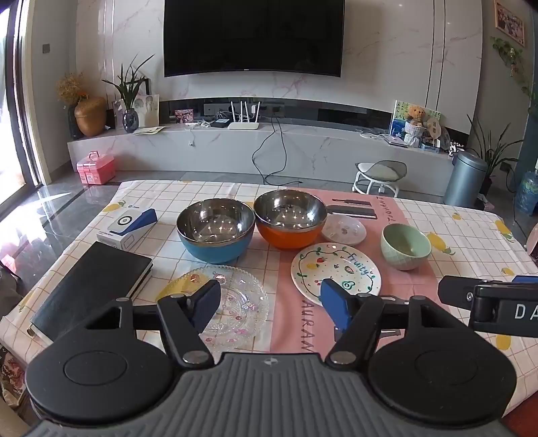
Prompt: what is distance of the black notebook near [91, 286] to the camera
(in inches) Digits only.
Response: 11.8

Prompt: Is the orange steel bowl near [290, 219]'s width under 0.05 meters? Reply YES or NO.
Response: NO

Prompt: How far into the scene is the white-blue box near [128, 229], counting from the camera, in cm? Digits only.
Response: 41.0

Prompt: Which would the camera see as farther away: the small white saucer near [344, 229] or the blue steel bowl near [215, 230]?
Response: small white saucer

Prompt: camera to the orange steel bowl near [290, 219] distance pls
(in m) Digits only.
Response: 0.436

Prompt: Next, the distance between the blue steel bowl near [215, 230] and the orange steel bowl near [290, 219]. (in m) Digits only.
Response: 0.129

